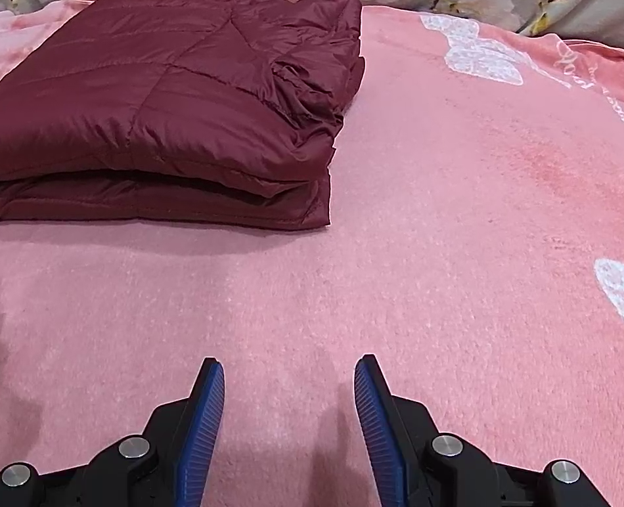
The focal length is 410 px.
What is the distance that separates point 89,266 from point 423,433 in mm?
164

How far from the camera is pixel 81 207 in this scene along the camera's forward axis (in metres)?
0.187

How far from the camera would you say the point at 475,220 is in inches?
8.57

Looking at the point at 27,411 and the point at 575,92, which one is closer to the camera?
the point at 27,411

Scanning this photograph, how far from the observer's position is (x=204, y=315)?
160mm

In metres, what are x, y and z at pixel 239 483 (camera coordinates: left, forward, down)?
(0.022, 0.112, 0.072)

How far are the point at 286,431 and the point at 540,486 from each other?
85 millimetres

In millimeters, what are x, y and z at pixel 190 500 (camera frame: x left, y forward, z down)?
(24, 68, 50)

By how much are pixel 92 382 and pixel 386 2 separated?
0.715 metres

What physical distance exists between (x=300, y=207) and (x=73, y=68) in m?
0.156

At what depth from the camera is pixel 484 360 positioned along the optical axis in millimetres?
150

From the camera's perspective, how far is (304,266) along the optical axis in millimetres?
184

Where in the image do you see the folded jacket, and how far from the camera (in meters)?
(161,110), 0.166 meters

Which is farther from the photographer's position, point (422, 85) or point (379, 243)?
point (422, 85)

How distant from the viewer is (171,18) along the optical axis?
9.12 inches

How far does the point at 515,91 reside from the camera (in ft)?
1.348

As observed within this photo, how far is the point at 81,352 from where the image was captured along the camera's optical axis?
5.55 inches

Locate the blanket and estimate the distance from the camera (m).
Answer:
(483, 221), 0.218 m

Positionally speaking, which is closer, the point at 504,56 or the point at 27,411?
the point at 27,411
